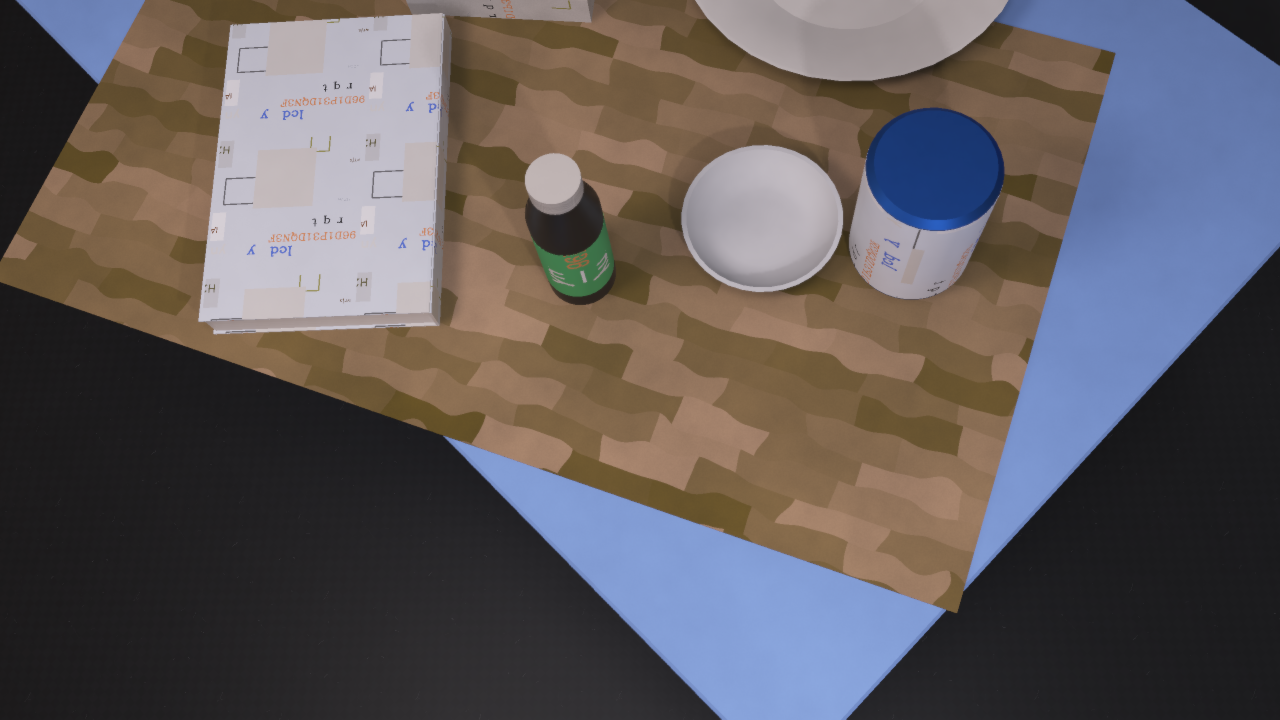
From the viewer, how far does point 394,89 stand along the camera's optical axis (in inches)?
31.16

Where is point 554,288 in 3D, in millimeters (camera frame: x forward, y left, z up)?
(751, 53, 44)

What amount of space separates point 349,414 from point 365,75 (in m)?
0.716

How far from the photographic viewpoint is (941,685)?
1.299 meters

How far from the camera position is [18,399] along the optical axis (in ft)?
4.866

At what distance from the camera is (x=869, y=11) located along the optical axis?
0.807 metres

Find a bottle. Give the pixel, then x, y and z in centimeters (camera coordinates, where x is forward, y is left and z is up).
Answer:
(568,230), at (66.4, 3.9, 7.1)

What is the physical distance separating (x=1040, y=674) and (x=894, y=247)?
788 millimetres

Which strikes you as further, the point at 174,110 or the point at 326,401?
the point at 326,401

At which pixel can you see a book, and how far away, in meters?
(330, 176), 0.775 meters

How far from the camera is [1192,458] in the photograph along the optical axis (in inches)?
53.37

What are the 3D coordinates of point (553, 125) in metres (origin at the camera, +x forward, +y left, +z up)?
(0.802, 0.057, 0.155)

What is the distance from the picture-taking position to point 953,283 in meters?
0.740

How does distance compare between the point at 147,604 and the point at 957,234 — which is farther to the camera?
the point at 147,604

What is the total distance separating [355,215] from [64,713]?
899mm

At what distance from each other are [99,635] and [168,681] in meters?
0.102

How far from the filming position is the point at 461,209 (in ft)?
2.582

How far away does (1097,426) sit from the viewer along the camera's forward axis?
2.338 ft
